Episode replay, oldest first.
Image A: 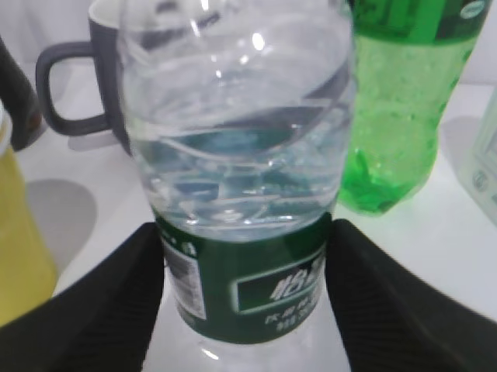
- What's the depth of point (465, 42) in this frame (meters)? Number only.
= 0.13
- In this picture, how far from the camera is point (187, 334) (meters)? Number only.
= 0.15
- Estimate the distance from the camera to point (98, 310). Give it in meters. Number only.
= 0.07
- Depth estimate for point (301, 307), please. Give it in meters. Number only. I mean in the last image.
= 0.12
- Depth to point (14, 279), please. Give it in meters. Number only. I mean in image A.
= 0.13
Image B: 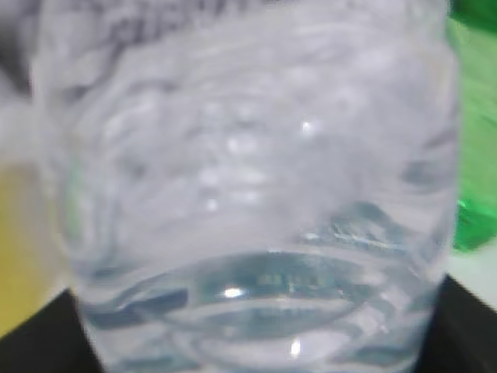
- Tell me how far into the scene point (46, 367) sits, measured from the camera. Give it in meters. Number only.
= 0.07
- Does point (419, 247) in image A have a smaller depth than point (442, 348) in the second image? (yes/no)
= No.
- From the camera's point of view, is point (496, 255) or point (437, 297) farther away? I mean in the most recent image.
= point (496, 255)
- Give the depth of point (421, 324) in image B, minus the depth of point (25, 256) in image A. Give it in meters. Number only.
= -0.04
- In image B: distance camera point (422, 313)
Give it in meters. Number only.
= 0.09
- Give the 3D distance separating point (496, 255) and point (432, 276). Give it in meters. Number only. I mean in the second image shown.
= 0.13
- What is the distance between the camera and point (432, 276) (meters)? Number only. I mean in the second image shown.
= 0.10
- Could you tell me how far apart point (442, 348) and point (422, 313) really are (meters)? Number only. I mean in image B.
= 0.01
